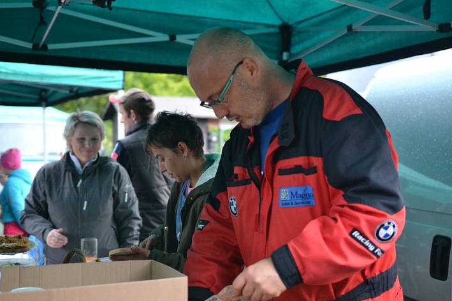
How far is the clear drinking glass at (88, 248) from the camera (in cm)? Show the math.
Edges: (89, 237), (89, 262)
Actual size ≈ 14.3 cm
Size in the image = 262 - 237 = 25 px
Focal length ≈ 570 px
Distance from the camera = focal length × actual size / size in the image = 570 × 14.3 / 25 = 326.0 cm
